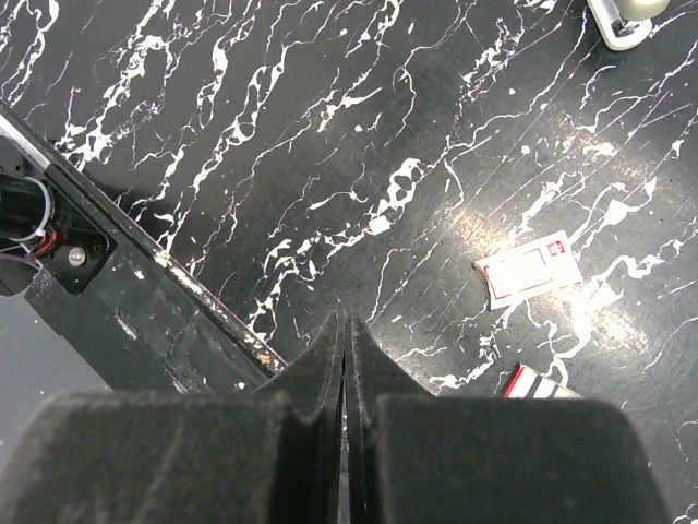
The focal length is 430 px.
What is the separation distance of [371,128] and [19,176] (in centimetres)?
37.5

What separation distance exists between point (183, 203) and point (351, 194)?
6.43 inches

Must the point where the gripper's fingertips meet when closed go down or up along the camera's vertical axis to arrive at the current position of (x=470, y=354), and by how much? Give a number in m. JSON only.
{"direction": "down", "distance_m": 0.048}

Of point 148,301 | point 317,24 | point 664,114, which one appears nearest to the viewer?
point 664,114

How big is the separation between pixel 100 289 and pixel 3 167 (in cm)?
17.6

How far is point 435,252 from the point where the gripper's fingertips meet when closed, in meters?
0.208

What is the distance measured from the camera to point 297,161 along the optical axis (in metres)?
0.377

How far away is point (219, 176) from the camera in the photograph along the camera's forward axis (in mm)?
395

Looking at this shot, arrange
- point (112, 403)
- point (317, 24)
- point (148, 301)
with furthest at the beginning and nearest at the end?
point (148, 301)
point (317, 24)
point (112, 403)

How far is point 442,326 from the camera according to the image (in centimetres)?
33.7

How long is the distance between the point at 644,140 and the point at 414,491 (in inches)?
14.53

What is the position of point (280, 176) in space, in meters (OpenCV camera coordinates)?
(-0.061, -0.080, 0.380)

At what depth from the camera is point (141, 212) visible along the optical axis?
1.357 feet

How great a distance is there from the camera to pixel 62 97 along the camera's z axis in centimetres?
44.9

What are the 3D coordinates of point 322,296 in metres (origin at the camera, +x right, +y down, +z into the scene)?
(-0.023, 0.025, 0.363)

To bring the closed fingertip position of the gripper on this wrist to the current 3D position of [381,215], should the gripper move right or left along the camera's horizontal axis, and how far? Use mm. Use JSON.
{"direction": "right", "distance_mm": 28}

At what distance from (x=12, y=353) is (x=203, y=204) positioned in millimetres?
266

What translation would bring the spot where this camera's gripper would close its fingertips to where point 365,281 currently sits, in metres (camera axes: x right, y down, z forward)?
(0.015, -0.008, 0.205)

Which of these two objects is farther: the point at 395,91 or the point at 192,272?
the point at 192,272

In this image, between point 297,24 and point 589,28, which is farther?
point 297,24

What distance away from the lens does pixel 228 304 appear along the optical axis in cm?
38.3

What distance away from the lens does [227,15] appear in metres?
0.406

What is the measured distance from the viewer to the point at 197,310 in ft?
1.295

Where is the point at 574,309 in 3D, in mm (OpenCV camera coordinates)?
(166, 32, 314)

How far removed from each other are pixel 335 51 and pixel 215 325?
0.267 m

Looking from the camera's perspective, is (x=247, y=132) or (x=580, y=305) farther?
(x=247, y=132)

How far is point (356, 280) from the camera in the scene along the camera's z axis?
1.170ft
